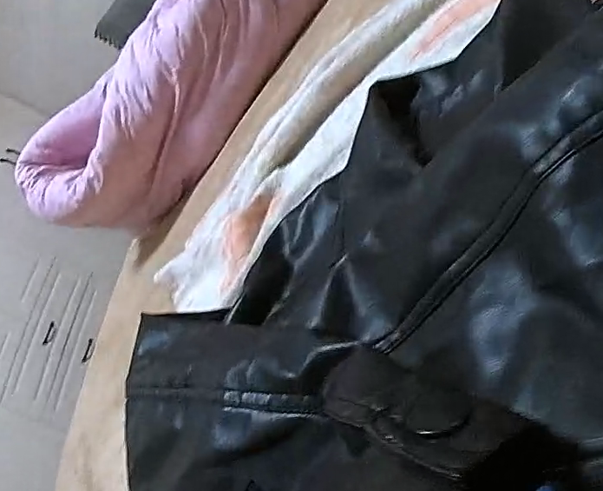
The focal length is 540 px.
<question>does the spot at pixel x=84, y=414 sit closer to the lens than the spot at pixel x=449, y=17 does
Options: No | Yes</question>
<answer>No</answer>
<question>does the spot at pixel x=516, y=389 sit closer to the lens than the spot at pixel x=299, y=169 does
Options: No | Yes</question>
<answer>Yes</answer>
<question>does the spot at pixel x=141, y=42 sit closer to the lens than the spot at pixel x=462, y=276 does
Options: No | Yes</question>
<answer>No</answer>
<question>What's the distance between the spot at pixel x=141, y=42 and the spot at pixel x=516, y=389?
Options: 51.9 centimetres | 106.2 centimetres</question>
<answer>106.2 centimetres</answer>
<question>Please report the distance between the lens and the spot at pixel x=170, y=146.
Options: 107.6 centimetres | 432.4 centimetres | 215.7 centimetres | 866.6 centimetres</question>
<answer>107.6 centimetres</answer>
